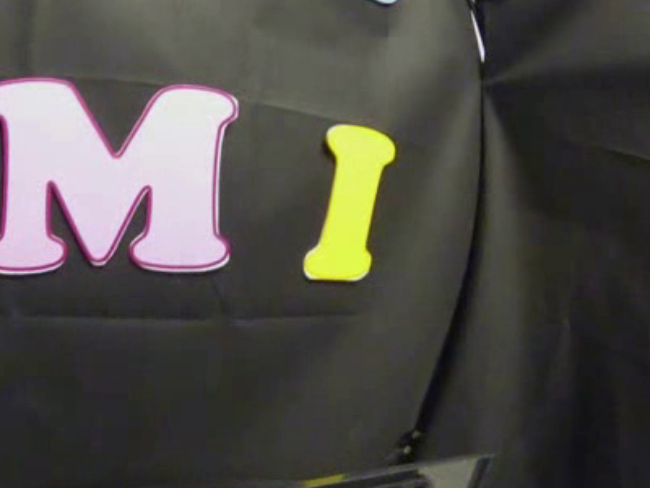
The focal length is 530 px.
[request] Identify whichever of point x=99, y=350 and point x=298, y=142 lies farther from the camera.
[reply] Point x=298, y=142
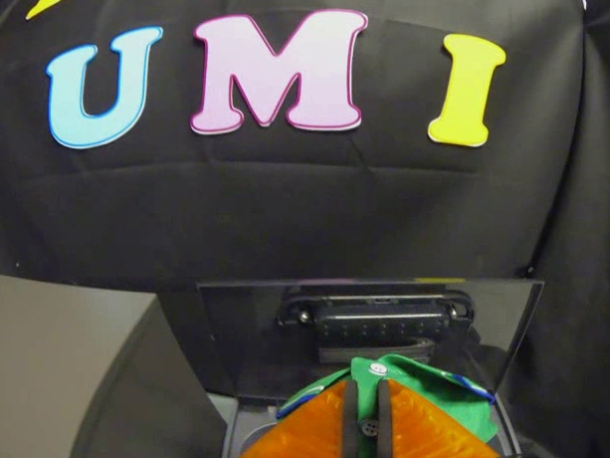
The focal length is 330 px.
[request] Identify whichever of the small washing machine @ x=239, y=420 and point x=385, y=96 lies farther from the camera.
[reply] Point x=385, y=96
